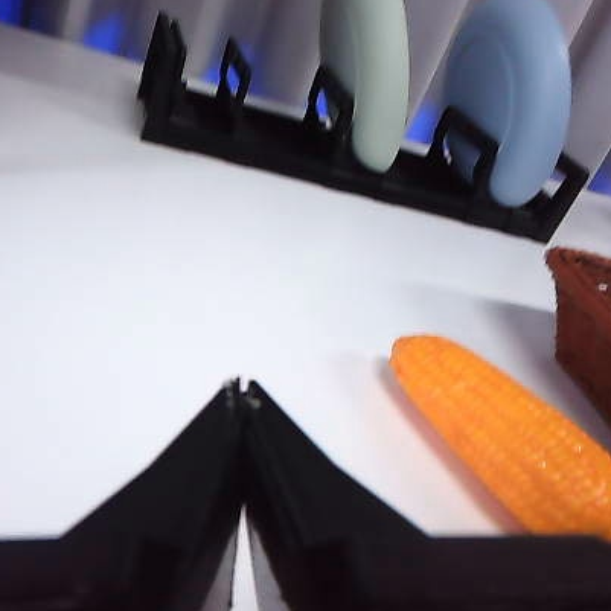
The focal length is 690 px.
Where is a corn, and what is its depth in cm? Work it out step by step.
Pixel: (512, 431)
Edges: (477, 481), (549, 404)
Size in the image = √((549 − 477)² + (481 − 404)²) = 105 px
Physical size ≈ 4.7 cm
Depth = focal length × physical size ÷ size in the image = 690 × 4.7 ÷ 105 = 30.9 cm
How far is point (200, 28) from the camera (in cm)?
73.3
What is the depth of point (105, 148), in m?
0.516
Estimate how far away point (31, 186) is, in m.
0.429
